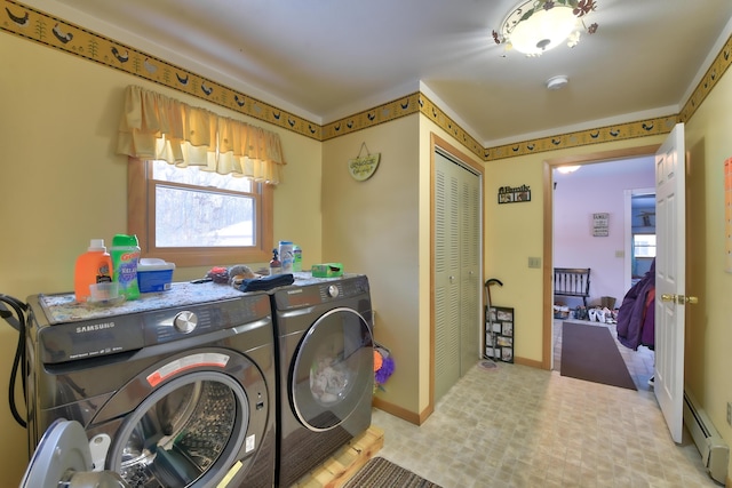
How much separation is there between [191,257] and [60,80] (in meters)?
1.03

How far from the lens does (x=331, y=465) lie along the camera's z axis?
1465 millimetres

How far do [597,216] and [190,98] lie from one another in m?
6.07

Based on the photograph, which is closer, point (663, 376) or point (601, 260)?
point (663, 376)

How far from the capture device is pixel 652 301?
2.65 m

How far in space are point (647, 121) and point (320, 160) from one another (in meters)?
2.78

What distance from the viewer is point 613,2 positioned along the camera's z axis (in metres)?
1.37

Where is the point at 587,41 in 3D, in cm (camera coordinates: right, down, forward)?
(122, -111, 163)

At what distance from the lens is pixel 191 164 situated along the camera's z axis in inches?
70.7

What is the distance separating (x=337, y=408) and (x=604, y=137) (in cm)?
312

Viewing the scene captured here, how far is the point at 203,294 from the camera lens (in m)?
1.21

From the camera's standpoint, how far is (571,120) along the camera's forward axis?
106 inches

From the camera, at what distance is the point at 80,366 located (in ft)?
2.56

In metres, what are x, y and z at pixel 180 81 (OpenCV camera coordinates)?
(-1.12, -0.98, 1.79)

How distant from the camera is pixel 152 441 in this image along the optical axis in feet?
3.47

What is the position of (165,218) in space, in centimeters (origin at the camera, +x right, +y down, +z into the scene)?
(-119, -15, 177)

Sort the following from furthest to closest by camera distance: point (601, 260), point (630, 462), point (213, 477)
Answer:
point (601, 260) > point (630, 462) > point (213, 477)

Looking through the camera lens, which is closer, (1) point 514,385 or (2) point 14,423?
(2) point 14,423

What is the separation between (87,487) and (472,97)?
106 inches

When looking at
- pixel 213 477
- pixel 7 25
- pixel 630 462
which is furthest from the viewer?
pixel 630 462

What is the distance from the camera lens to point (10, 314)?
1.00 m

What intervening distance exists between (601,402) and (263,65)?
11.3 ft

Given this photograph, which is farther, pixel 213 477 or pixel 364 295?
pixel 364 295
